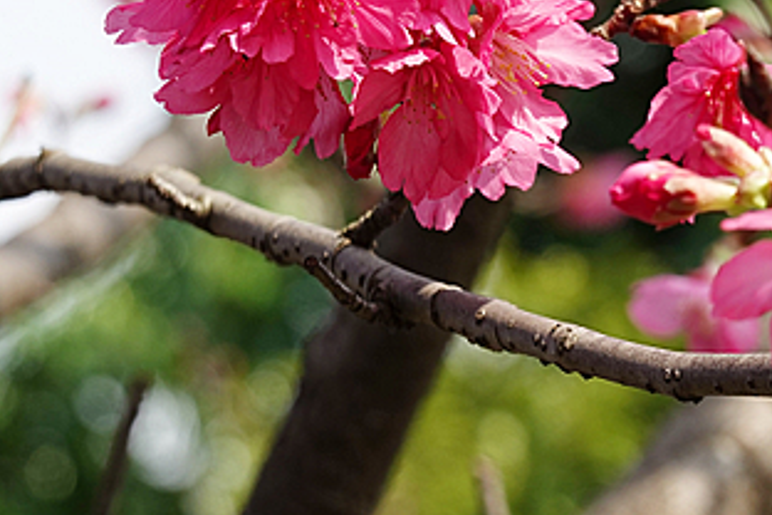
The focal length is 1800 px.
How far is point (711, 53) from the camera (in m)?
0.284
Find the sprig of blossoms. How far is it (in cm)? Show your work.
Position in the image: (379, 35)
Endpoints: (112, 11), (612, 55)
Size in the image = √((612 - 112)² + (55 - 11)²) = 502 px
Physical size ≈ 7.5 cm
Distance from the camera = focal length · physical size / size in the image = 1800 · 7.5 / 502 = 26.9 cm
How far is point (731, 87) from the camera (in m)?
0.292
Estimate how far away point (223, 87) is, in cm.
27.5
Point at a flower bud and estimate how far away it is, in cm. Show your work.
Position in the image: (669, 194)
Endpoints: (609, 191), (736, 196)
Size in the image = √((736 - 609)² + (196 - 191)²) = 127 px
Physical size ≈ 2.0 cm
Distance from the camera = focal length · physical size / size in the image = 1800 · 2.0 / 127 = 28.3 cm
